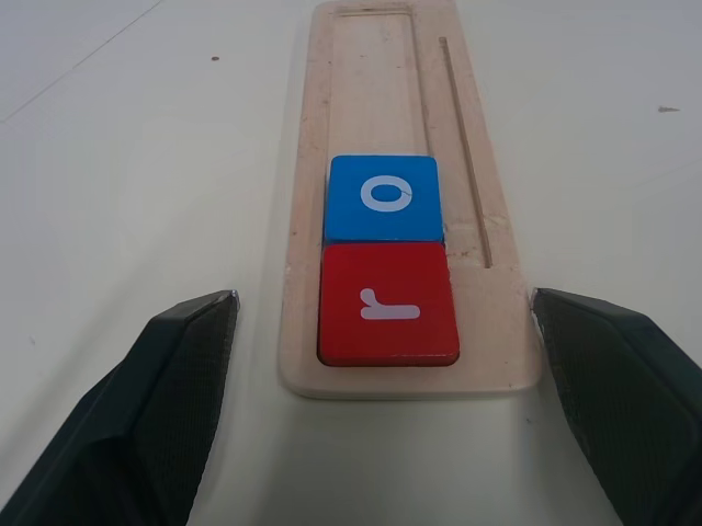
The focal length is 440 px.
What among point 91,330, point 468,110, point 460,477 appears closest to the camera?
point 460,477

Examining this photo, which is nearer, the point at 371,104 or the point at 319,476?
the point at 319,476

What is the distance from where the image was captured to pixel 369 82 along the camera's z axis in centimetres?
15.9

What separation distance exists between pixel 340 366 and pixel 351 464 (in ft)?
0.067

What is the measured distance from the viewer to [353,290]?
103 millimetres

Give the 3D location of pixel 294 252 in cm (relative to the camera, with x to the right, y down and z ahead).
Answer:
(-1.5, -0.3, 11.6)

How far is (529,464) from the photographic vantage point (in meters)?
0.090

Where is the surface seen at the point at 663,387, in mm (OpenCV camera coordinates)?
(45, 18, 62)

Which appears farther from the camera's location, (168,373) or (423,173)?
(423,173)

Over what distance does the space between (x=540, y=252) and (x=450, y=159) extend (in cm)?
3.9

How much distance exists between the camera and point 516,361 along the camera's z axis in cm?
9.7

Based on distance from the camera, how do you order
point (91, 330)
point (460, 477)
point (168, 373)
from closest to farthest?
point (168, 373) < point (460, 477) < point (91, 330)

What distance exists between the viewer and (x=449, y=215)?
121 mm

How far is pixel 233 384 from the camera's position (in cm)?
10.2

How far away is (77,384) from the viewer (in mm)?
104

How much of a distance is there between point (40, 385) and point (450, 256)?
0.107 metres

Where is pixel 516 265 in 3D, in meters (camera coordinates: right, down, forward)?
(0.042, 0.000, 0.111)

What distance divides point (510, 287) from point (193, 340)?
0.075 metres

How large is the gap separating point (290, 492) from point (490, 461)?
0.042 meters

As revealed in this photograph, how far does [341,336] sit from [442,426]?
1.17 inches

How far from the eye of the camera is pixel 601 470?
77 mm

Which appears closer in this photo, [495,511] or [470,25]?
[495,511]

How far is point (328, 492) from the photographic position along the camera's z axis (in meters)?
0.089
